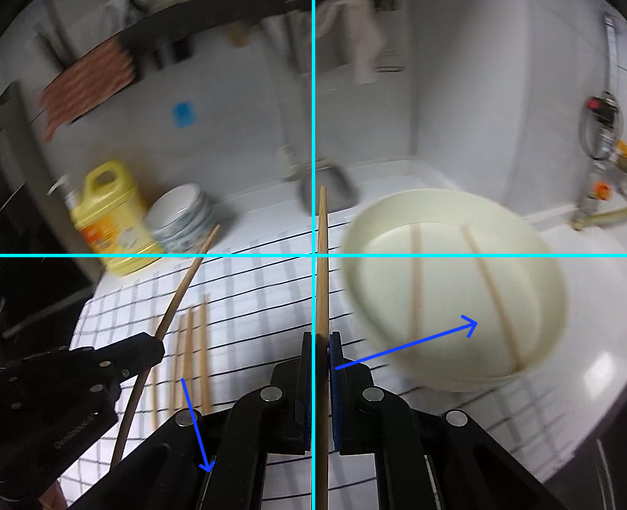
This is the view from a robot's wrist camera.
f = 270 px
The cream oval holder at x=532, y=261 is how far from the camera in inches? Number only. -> 11
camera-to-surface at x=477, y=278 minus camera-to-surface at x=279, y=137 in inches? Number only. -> -6
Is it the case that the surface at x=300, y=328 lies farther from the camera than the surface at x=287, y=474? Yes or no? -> yes
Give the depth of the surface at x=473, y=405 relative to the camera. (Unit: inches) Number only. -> 8
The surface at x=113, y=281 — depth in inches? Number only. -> 18
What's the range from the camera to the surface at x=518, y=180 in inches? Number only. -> 12
